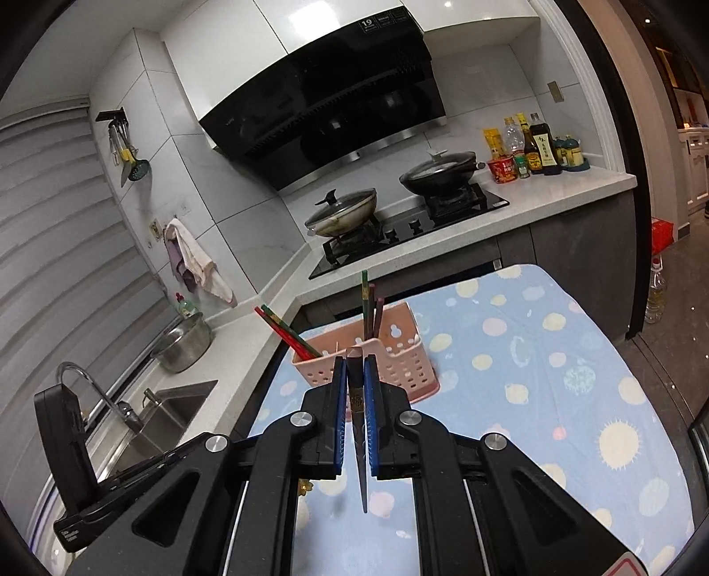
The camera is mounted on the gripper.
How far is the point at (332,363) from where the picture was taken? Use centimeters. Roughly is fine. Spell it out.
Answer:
thirty-seven centimetres
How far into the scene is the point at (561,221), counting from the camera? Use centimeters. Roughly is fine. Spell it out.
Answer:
sixty-six centimetres
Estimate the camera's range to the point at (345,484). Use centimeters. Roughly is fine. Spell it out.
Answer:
thirty-two centimetres
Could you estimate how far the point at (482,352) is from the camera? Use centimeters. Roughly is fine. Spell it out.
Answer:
forty-two centimetres
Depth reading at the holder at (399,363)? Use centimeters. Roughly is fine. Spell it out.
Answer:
thirty-eight centimetres
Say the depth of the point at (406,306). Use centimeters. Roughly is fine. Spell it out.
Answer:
thirty-nine centimetres
